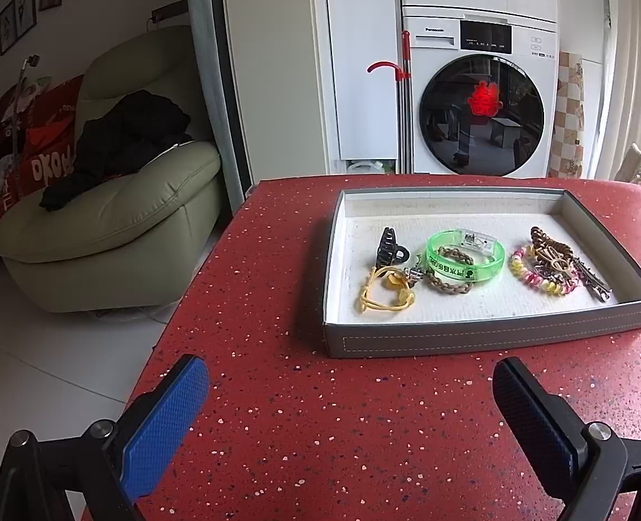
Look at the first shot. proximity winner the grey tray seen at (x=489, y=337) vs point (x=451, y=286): the grey tray seen at (x=489, y=337)
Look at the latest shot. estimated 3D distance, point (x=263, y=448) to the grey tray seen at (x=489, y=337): 16.8 cm
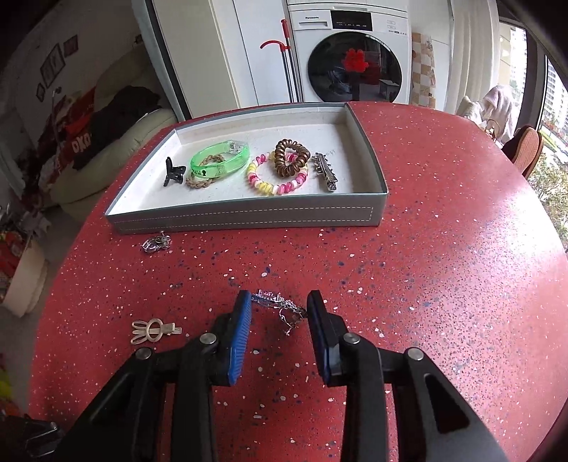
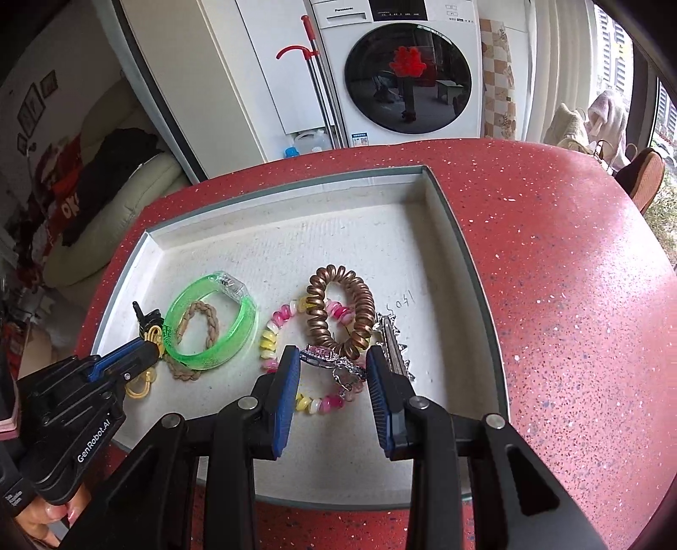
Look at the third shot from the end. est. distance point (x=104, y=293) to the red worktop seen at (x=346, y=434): 106.9 cm
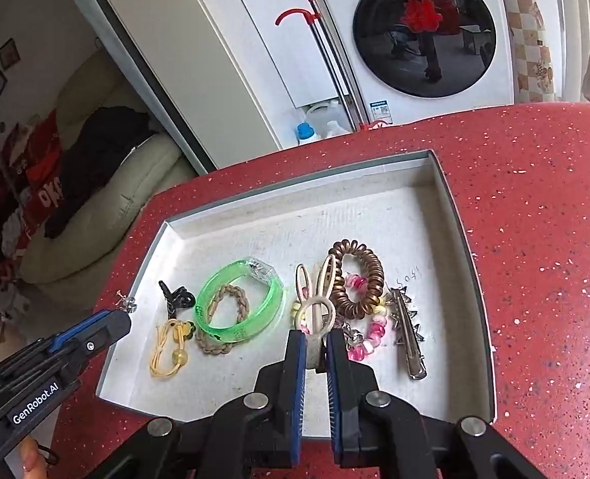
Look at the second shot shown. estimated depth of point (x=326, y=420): 9.6 cm
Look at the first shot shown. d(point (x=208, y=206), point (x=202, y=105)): 48.2 cm
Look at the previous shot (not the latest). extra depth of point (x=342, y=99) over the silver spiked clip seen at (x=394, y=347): 68.6 cm
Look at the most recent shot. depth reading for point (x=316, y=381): 18.1 cm
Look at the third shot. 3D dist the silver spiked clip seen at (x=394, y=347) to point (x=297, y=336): 5.9 cm
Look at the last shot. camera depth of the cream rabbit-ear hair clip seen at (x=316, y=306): 14.2 cm
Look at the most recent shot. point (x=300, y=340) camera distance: 10.8 cm
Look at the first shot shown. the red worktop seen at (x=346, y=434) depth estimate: 19.1 cm
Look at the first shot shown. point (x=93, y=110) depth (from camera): 122.0 cm
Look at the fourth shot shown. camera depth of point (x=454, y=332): 16.3 cm
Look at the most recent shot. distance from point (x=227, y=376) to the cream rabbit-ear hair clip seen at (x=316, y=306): 11.3 cm
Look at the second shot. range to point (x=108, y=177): 77.2 cm
